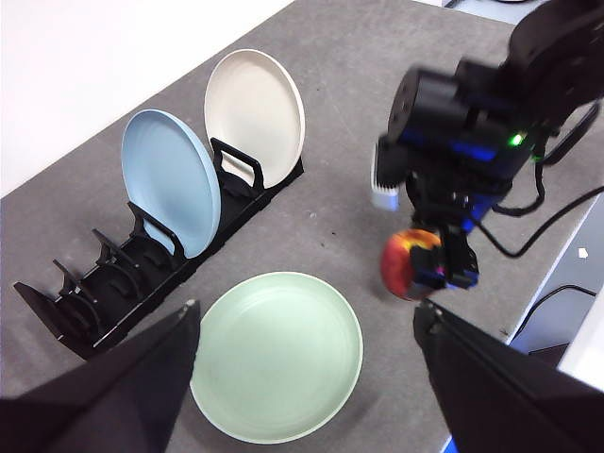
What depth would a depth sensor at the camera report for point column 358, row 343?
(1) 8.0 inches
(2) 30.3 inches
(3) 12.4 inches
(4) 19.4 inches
4
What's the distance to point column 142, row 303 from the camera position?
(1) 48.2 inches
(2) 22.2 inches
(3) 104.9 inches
2
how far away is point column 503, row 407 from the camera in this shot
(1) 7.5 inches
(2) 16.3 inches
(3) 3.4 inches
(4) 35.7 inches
3
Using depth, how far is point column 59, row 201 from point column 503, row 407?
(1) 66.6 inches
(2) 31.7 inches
2
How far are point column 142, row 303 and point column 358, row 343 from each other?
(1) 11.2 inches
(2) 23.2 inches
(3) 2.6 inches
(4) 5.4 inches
1
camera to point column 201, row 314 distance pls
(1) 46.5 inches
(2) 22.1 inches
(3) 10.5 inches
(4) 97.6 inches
2
